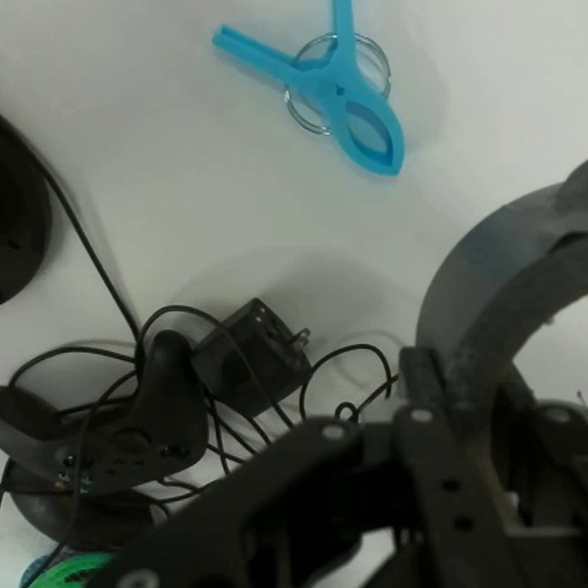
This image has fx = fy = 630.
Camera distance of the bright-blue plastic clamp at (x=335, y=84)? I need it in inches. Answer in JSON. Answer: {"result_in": 13}
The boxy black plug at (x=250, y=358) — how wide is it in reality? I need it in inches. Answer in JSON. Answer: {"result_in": 3}
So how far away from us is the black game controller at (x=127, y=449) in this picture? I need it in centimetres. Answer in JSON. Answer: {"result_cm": 42}
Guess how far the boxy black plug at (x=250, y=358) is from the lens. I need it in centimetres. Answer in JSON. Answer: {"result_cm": 39}
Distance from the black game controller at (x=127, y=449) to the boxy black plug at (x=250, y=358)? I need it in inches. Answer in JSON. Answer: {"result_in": 5}
